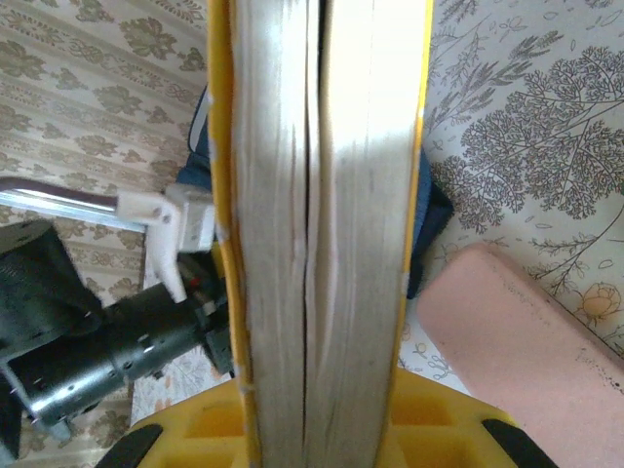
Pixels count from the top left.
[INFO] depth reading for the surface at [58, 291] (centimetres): 21.3
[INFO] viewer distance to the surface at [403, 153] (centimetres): 5.3
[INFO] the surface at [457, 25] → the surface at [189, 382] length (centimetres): 55.6
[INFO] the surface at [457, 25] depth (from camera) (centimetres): 31.3
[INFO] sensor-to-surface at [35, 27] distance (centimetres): 49.0
